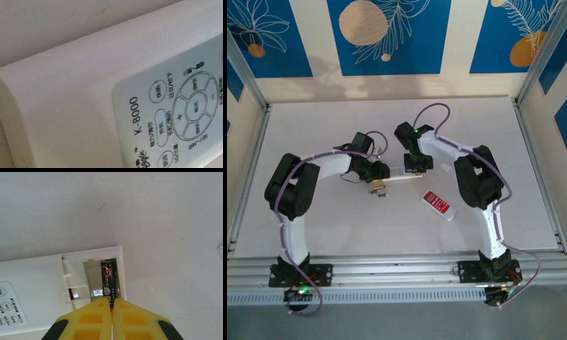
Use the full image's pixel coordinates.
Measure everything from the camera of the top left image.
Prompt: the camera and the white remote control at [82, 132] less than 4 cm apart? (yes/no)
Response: No

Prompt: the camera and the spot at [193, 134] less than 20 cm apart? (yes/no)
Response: Yes

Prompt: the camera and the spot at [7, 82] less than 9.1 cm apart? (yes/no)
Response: Yes

